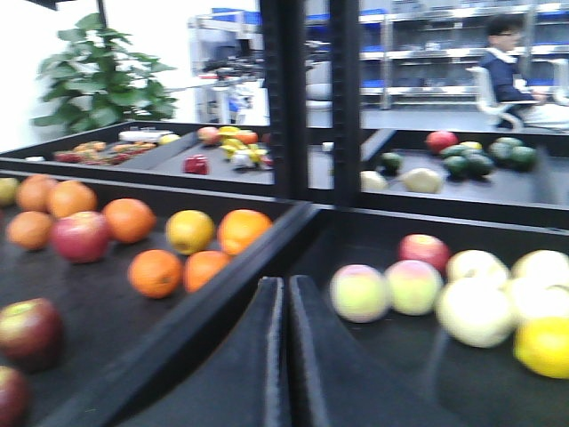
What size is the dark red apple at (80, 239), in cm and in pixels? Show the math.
Physical span ~ 9.1 cm
Opposite edges: (77, 213), (84, 262)
Span in the image = sqrt((84 - 77)**2 + (262 - 213)**2) = 49 px
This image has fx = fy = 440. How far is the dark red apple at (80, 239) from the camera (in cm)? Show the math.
Depth = focal length * physical span / span in the image = 440 * 9.1 / 49 = 81.7 cm
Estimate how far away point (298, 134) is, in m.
0.898
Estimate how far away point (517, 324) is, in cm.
54.5
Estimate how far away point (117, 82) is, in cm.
272.0
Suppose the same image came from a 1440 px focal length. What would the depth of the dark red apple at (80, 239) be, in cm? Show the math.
Depth = focal length * physical span / span in the image = 1440 * 9.1 / 49 = 267.4 cm
